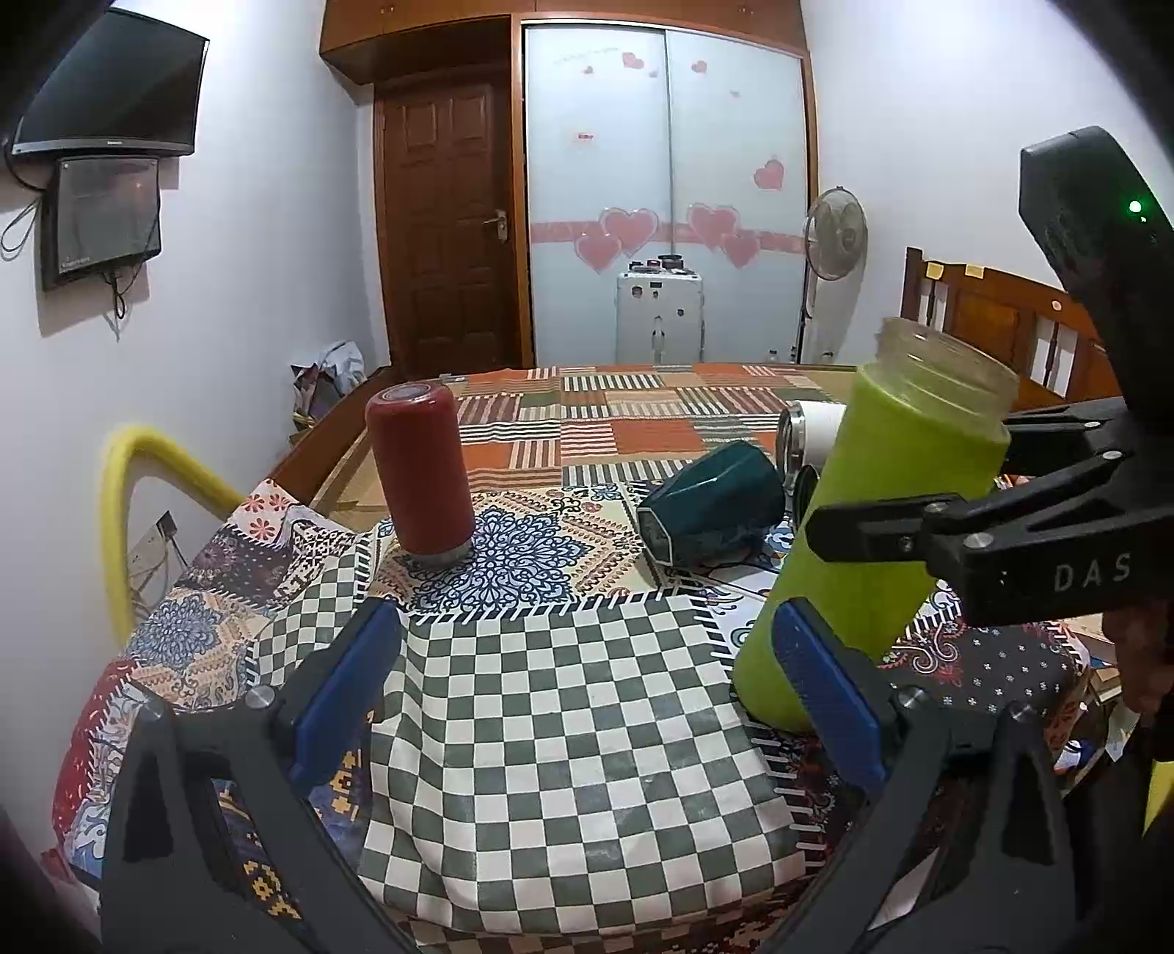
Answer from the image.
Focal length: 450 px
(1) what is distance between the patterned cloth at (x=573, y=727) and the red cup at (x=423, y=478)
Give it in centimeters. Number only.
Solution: 17.3
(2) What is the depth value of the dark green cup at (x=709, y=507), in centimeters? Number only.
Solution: 27.6
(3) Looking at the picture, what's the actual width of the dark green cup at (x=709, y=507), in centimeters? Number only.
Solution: 6.4
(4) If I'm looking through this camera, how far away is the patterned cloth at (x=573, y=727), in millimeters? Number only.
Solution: 196
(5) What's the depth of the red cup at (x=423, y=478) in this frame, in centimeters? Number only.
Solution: 27.3
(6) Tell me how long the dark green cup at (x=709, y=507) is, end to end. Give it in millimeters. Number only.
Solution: 102
